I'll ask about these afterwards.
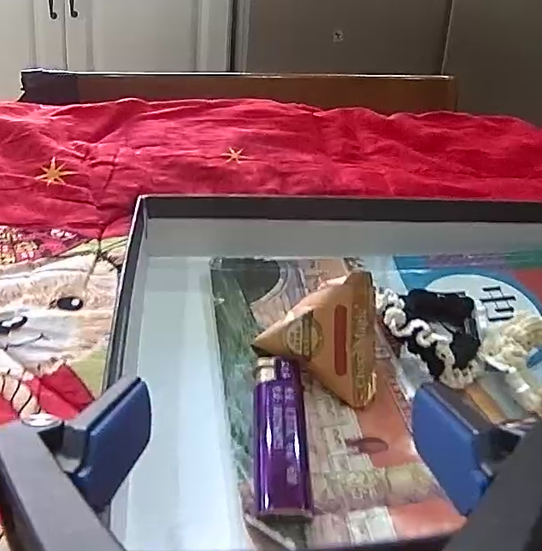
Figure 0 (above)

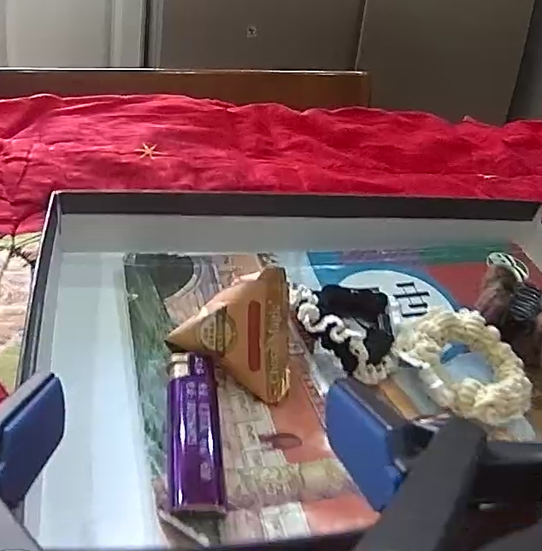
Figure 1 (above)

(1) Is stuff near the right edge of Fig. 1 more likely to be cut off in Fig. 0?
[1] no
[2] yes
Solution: 2
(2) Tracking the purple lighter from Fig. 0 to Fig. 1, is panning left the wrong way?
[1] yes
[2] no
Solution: 2
